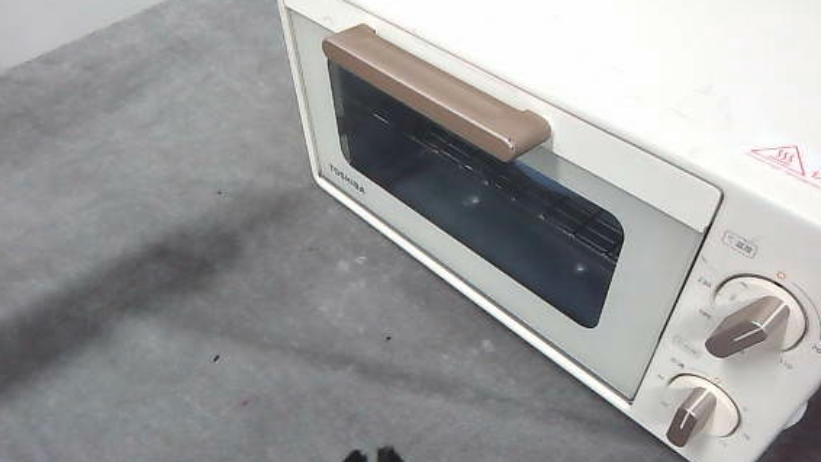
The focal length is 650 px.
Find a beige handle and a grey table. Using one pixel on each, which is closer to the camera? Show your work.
Beige handle: at (432, 90), depth ≈ 32.3 cm
Grey table: at (155, 333), depth ≈ 48.4 cm
Compare the depths: 32.3 < 48.4
Answer: beige handle
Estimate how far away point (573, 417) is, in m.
0.41
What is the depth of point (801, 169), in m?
0.24
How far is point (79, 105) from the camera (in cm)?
67.6
